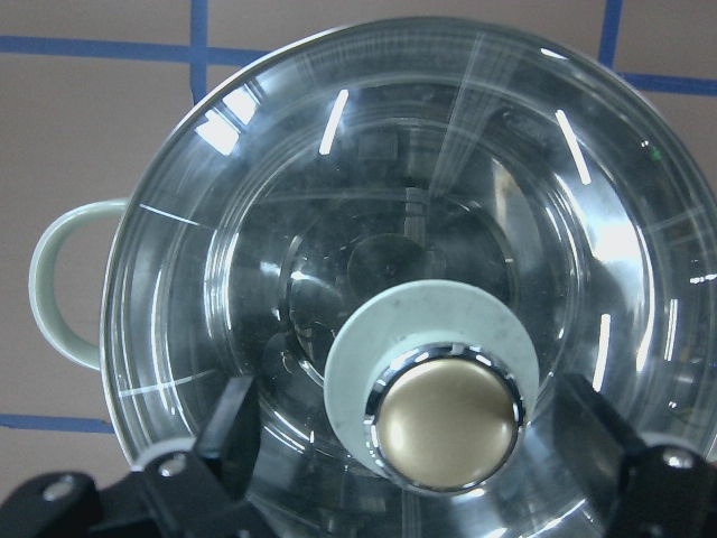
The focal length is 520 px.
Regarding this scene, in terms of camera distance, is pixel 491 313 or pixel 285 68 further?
pixel 285 68

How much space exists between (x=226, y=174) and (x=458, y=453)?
5.06 inches

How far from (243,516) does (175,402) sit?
0.398ft

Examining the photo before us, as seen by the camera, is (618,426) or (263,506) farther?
(263,506)

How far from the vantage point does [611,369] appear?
0.674ft

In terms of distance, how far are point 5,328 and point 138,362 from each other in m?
0.190

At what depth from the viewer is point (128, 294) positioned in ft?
0.610

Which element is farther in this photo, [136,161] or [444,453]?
[136,161]

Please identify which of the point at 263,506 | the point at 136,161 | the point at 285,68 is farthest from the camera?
the point at 136,161

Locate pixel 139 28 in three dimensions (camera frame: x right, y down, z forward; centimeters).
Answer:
(-13.1, -14.3, 30.5)

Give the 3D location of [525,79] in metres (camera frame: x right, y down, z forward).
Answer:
(0.057, -0.066, 0.179)

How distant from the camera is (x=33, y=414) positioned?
32.7 centimetres

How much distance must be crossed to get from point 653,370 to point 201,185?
0.596ft

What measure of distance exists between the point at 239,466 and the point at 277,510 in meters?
0.086

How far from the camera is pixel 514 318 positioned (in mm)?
133

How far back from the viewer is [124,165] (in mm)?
311

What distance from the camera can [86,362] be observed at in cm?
18.5

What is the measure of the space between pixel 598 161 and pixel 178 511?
0.567 ft

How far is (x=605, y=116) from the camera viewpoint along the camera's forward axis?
0.176 m

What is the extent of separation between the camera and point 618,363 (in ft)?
0.669

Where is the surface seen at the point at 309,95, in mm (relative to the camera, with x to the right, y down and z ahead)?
(-18, -62, 183)

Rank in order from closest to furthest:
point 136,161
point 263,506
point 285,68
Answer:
point 285,68, point 263,506, point 136,161

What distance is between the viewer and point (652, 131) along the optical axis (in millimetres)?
172
